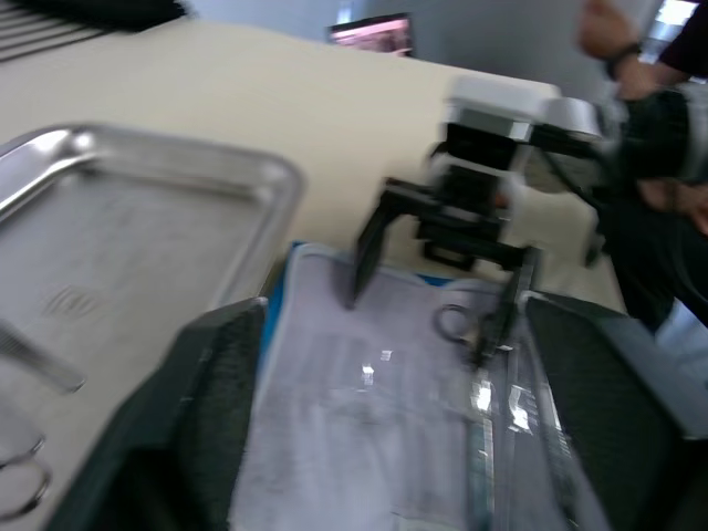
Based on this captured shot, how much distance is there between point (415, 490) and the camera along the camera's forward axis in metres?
0.173

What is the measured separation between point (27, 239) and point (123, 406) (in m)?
0.283

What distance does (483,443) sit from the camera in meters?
0.192

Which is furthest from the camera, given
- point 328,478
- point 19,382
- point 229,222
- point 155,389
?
point 229,222

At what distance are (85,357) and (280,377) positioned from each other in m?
0.101

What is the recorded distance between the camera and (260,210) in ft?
1.031

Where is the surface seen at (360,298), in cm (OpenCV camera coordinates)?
(0.3, 2.0, 24.6)

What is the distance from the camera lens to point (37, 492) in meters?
0.168

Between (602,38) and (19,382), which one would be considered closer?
(19,382)

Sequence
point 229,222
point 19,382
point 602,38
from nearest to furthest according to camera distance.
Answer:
point 19,382, point 229,222, point 602,38

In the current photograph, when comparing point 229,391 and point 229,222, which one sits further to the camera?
point 229,222

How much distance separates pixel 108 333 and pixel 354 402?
13.5 centimetres

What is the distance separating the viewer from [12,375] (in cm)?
20.4

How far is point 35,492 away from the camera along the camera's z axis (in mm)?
168

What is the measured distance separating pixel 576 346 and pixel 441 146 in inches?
7.79

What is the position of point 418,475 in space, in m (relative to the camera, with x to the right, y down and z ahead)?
(0.027, 0.087, 0.178)

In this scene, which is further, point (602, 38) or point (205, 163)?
point (602, 38)

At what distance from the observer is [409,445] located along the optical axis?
187 millimetres

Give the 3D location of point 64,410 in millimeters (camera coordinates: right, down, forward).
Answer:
(-131, 67, 193)

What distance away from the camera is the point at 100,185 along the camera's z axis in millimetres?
325

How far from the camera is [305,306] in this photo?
9.37 inches

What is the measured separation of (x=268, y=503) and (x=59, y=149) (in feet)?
0.996

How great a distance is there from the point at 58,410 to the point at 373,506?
14.6 centimetres
